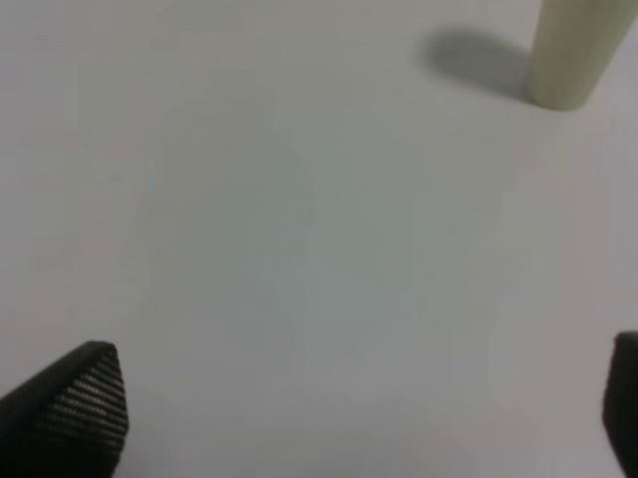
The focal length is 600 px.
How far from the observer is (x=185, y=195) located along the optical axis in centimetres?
41.8

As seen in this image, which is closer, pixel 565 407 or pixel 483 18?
pixel 565 407

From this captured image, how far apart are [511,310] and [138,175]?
0.876ft

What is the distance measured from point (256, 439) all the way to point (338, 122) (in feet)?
0.774

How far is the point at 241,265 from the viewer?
0.388m

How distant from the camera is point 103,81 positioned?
0.480m

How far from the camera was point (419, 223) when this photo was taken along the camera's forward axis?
0.401 m

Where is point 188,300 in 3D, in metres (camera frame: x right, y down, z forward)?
(-0.084, 0.036, 0.375)

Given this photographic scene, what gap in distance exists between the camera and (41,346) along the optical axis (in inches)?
14.17

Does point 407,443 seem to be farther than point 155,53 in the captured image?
No

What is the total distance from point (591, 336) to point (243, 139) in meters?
0.266

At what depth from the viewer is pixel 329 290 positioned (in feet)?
1.234

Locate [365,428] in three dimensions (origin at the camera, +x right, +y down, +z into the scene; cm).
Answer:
(2.2, 10.1, 32.8)

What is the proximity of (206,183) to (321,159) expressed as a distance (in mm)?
83

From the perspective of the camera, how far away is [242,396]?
0.340 metres

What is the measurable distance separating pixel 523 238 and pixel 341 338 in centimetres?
13.7

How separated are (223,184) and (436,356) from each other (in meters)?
0.186

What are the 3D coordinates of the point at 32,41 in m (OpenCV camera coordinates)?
(-0.244, -0.168, 0.509)

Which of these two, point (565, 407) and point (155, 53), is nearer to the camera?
point (565, 407)

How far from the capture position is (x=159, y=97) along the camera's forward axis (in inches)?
18.51

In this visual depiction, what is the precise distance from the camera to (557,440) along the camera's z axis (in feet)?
1.059
